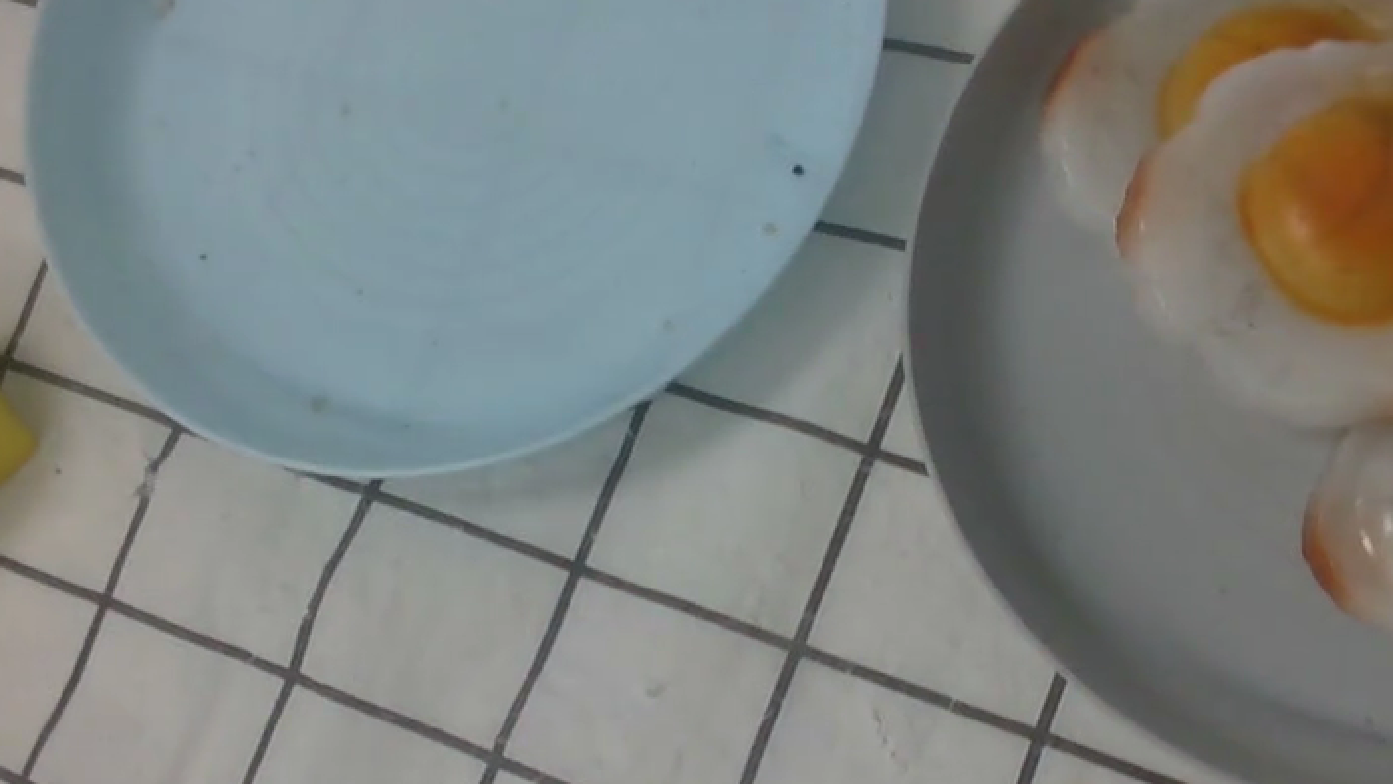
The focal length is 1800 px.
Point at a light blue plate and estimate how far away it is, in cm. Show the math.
Location: (467, 12)
Endpoints: (30, 127), (856, 127)
Size in pixels = 856 − 30 = 826 px
Real size ≈ 18.1 cm
Depth = focal length × real size / size in pixels = 1800 × 18.1 / 826 = 39.4 cm
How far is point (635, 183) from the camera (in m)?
0.365
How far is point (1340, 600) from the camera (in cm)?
30.9
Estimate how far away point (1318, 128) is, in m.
0.311
